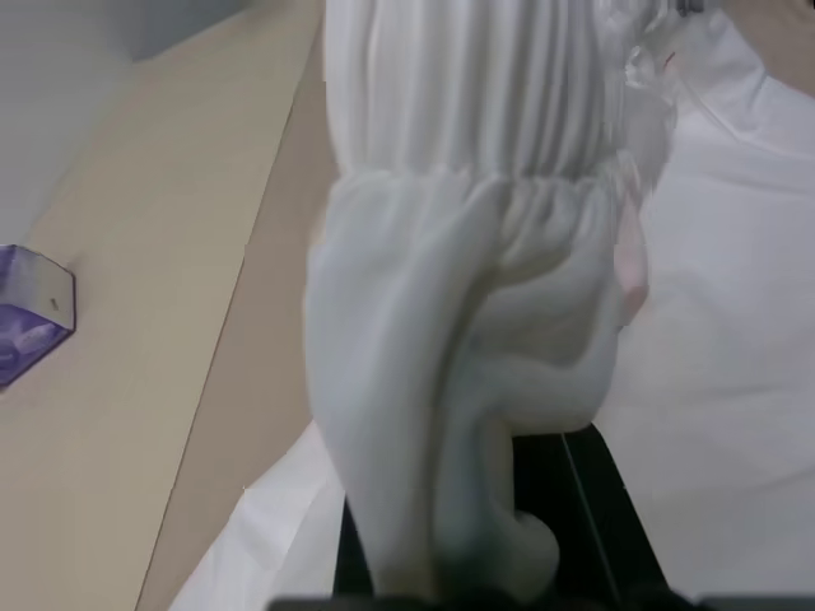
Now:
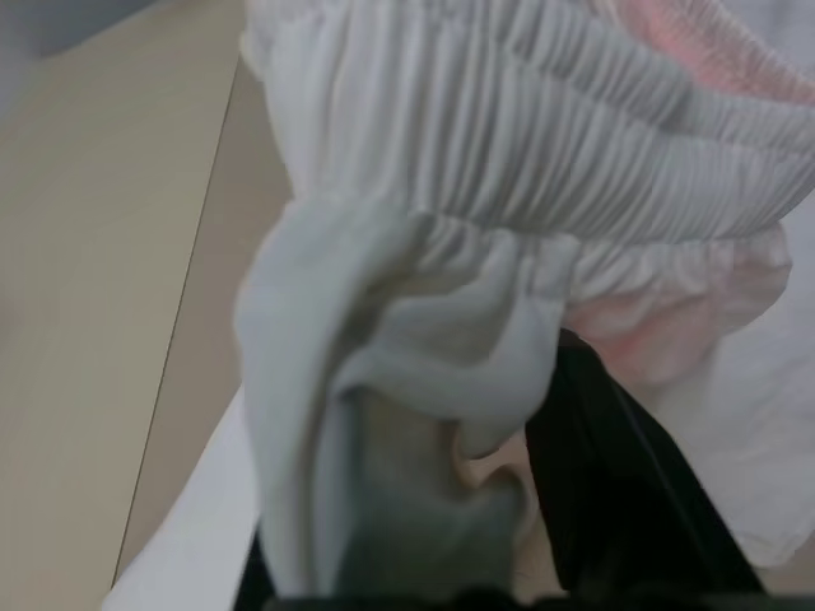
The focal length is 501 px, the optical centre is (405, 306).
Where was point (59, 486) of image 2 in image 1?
[133, 424]
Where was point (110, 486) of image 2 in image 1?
[173, 426]
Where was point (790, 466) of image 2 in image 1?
[730, 440]
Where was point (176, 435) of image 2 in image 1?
[230, 388]
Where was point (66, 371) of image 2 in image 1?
[143, 331]
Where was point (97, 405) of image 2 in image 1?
[167, 360]
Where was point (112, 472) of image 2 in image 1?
[176, 415]
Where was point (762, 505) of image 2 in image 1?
[702, 470]
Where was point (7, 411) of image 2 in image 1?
[93, 362]
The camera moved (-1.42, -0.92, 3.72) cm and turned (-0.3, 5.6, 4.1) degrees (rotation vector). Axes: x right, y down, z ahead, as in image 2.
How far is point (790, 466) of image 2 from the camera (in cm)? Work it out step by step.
Same point in image 1: (730, 440)
Lens distortion: too large to triangulate
Estimated depth ≈ 14.4 cm
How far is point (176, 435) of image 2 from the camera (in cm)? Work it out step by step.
Same point in image 1: (230, 388)
Lens distortion: small
Corrected for the turn = (230, 388) rotated by (0.3, -5.6, -4.1) degrees = (180, 403)
Disparity in y = 403 − 435 = -32 px
Pixels from centre = 403 − 306 = 97 px
Depth = (focal length × move down − pixels from centre × move ahead) ÷ disparity = (501 × (-0.92) − 97 × 3.72) ÷ (-32) = (-460.92 − 360.84) ÷ (-32) = -821.76 ÷ (-32) = 25.7 cm
